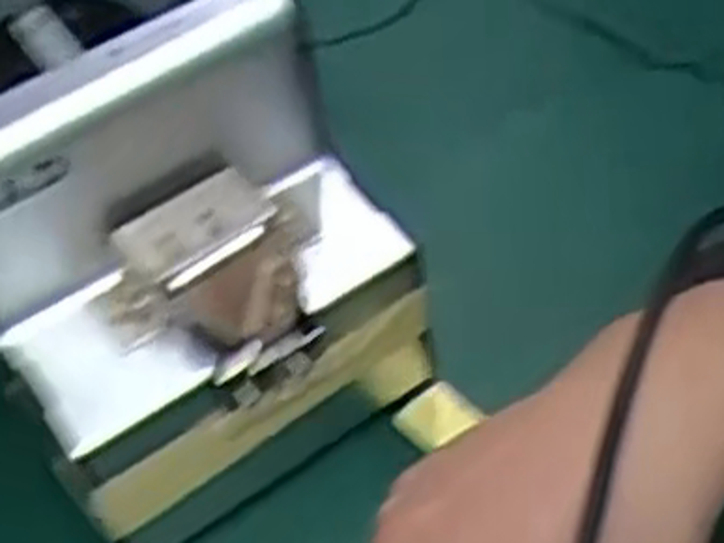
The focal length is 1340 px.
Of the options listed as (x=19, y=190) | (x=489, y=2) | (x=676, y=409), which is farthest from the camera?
(x=489, y=2)

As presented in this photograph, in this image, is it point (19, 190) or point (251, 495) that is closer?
point (19, 190)

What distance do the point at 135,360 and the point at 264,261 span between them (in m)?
0.05

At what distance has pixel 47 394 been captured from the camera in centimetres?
41.9

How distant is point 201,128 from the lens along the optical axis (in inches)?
16.93

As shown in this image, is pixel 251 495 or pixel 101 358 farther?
pixel 251 495

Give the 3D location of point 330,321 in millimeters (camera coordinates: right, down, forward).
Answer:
(-10, 16, 434)

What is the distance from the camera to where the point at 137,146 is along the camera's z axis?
41.5cm

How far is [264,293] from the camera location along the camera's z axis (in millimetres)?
419

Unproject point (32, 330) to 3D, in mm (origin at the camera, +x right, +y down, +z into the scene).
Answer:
(-103, 18, 426)

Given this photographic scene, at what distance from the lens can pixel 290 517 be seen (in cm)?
47.6

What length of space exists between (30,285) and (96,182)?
1.54 inches

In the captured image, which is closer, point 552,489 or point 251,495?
point 552,489

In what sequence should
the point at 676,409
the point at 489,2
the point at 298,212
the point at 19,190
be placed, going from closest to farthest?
the point at 676,409 → the point at 19,190 → the point at 298,212 → the point at 489,2

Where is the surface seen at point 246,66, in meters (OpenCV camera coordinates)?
(-0.037, -0.065, 0.430)

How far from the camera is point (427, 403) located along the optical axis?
1.603 ft

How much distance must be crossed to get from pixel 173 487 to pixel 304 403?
0.166 feet

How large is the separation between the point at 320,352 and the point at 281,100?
0.282 feet

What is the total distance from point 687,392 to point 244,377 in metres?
0.14

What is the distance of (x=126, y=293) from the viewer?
0.44 meters

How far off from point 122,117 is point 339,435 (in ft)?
0.46

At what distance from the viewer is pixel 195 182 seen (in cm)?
43.7

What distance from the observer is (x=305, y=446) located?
0.47 metres
